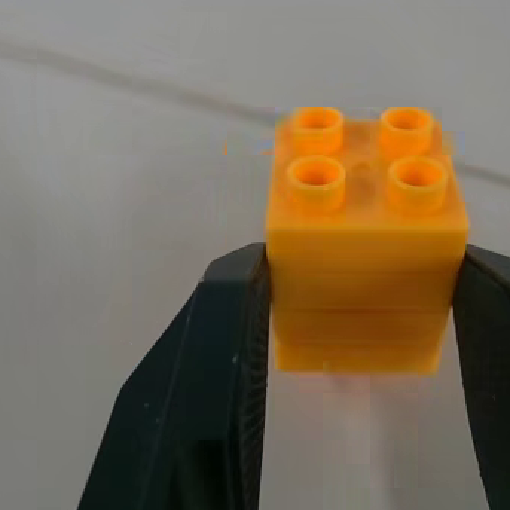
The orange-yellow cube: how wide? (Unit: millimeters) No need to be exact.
about 30 mm
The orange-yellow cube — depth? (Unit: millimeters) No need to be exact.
about 87 mm
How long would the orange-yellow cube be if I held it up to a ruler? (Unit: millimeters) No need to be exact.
about 45 mm
